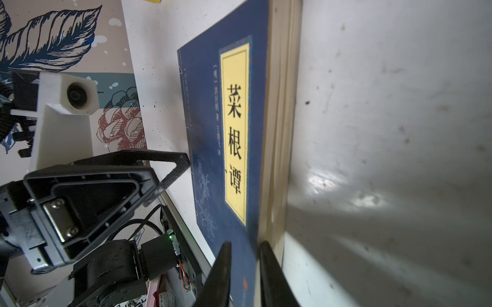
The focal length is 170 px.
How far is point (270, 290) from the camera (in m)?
0.063
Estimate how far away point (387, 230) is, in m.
0.061
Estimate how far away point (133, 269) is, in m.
0.281
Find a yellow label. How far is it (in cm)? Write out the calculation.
Pixel: (234, 59)
Opposite edges: (233, 211), (235, 48)
Apparent size = √((235 − 233)² + (211 − 48)²) = 163 px
Actual size ≈ 8.8 cm
Distance from the camera = focal length × actual size ÷ apparent size = 170 × 8.8 ÷ 163 = 9.2 cm
